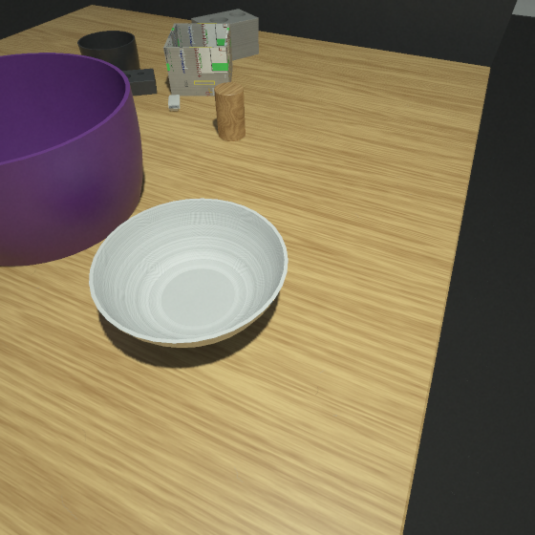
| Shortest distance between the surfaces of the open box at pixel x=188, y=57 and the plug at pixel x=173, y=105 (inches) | 0.4 inches |
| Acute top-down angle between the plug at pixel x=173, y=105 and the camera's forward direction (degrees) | 8 deg |
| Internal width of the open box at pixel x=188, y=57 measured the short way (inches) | 3.5 inches |
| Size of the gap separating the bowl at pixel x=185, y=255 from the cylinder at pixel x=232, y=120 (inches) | 7.8 inches |
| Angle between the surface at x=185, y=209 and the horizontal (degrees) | 70 deg |
